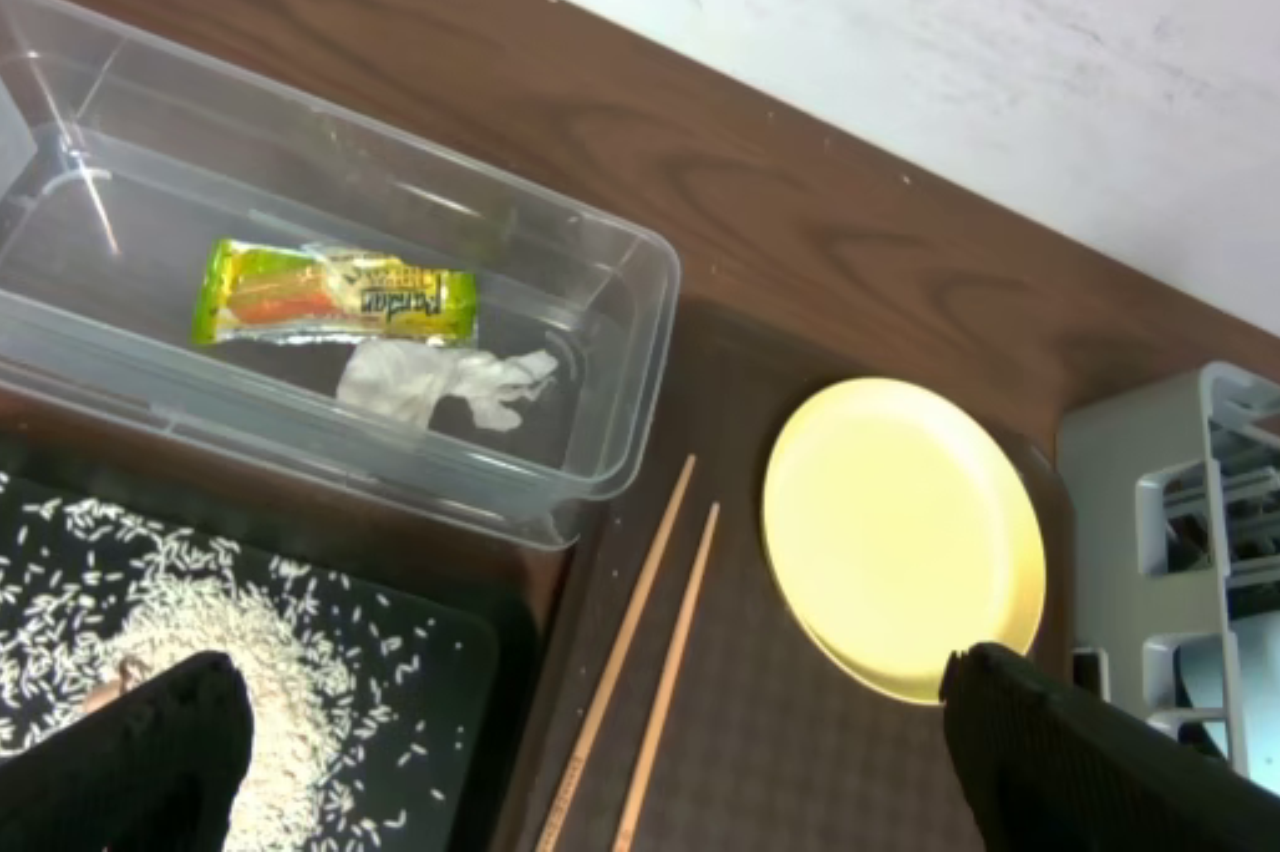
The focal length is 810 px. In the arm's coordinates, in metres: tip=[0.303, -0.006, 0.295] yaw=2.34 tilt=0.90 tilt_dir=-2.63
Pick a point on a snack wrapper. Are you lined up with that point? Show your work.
Snack wrapper: pixel (290, 295)
Going straight down, the gripper lands at: (375, 728)
Gap right in the picture ≈ -0.065 m
Gap up in the picture ≈ 0.198 m
Picture right, in the arm's axes = (cos(yaw), sin(yaw)) = (cos(2.34), sin(2.34)) = (-0.696, 0.718)
Picture up, in the arm's axes = (-sin(yaw), cos(yaw)) = (-0.718, -0.696)
Move = gap right × picture right + gap up × picture up = -0.065 × (-0.696, 0.718) + 0.198 × (-0.718, -0.696) = (-0.097, -0.184) m
Goal = tip + move = (0.303, -0.006) + (-0.097, -0.184) = (0.206, -0.190) m
Distance to move = √((-0.097)² + (-0.184)²) = 0.208 m
Lined up (within 0.02 m)? 0.208 ≥ 0.02, so no
